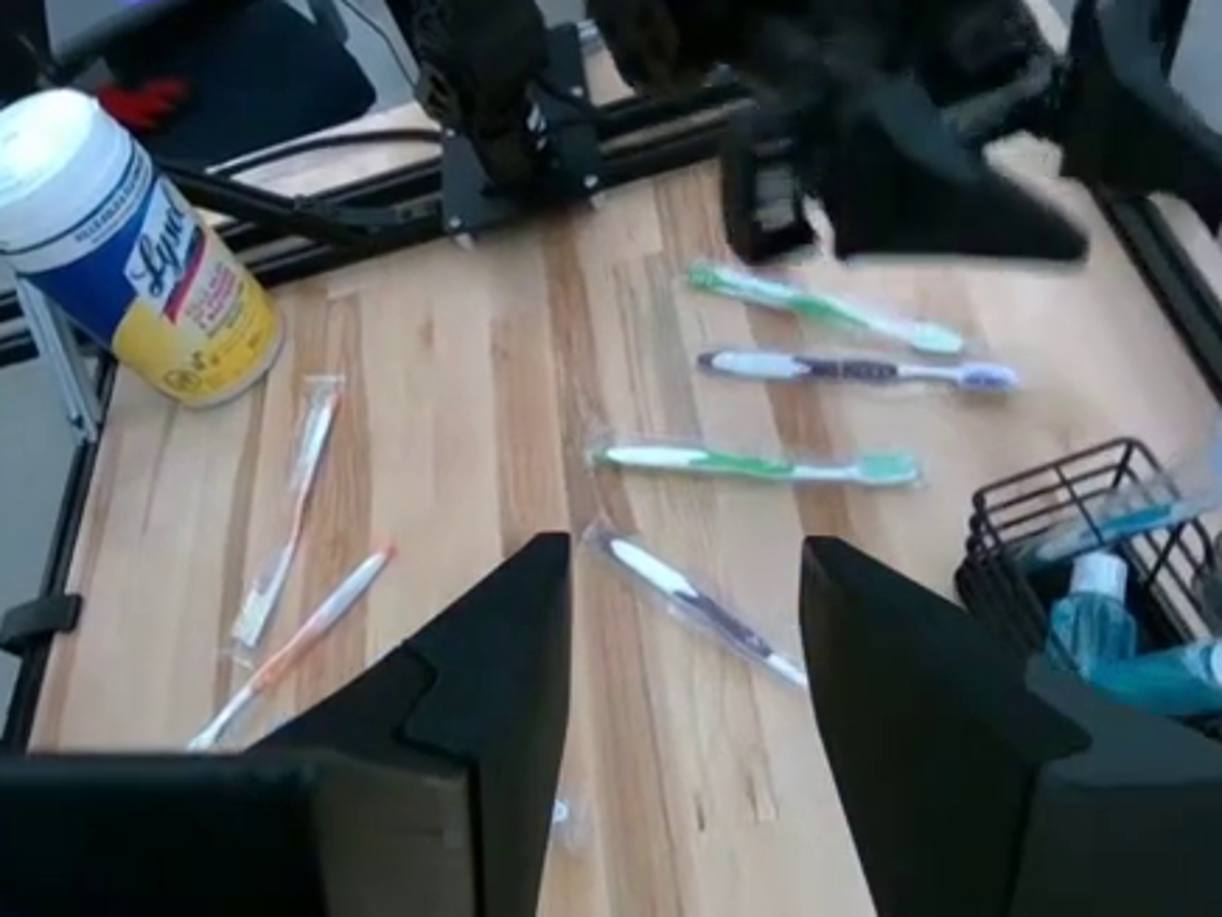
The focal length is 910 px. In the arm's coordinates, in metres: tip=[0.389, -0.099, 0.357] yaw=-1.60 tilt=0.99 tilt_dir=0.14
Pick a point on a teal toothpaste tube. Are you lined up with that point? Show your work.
Teal toothpaste tube: pixel (1161, 666)
Spot straight below the gripper: below the picture
Error right in the picture ≈ 0.141 m
Error up in the picture ≈ 0.076 m
Picture right, in the arm's axes = (cos(yaw), sin(yaw)) = (cos(-1.60), sin(-1.60)) = (-0.029, -1.000)
Picture up, in the arm's axes = (-sin(yaw), cos(yaw)) = (1.000, -0.029)
Move = error right × picture right + error up × picture up = 0.141 × (-0.029, -1.000) + 0.076 × (1.000, -0.029) = (0.072, -0.143) m
Goal = tip + move = (0.389, -0.099) + (0.072, -0.143) = (0.461, -0.242) m
Length of the move = √(0.072² + (-0.143)²) = 0.160 m
Lined up (within 0.02 m)? 0.160 ≥ 0.02, so no
